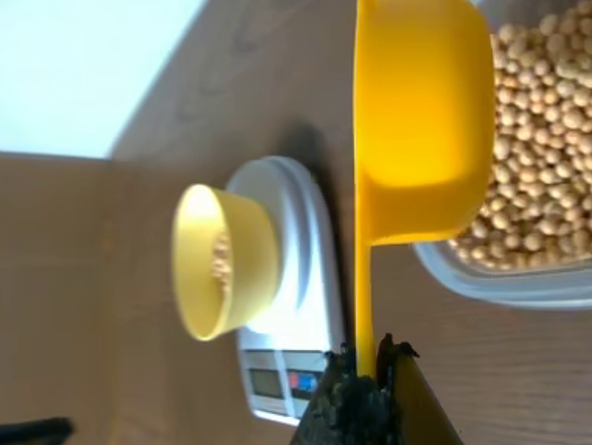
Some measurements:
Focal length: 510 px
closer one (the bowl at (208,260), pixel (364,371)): Pixel (364,371)
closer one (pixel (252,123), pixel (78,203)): Pixel (252,123)
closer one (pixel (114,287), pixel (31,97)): Pixel (31,97)
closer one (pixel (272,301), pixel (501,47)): Pixel (501,47)
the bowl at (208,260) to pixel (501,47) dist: 323 millimetres
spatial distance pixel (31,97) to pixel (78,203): 314 millimetres
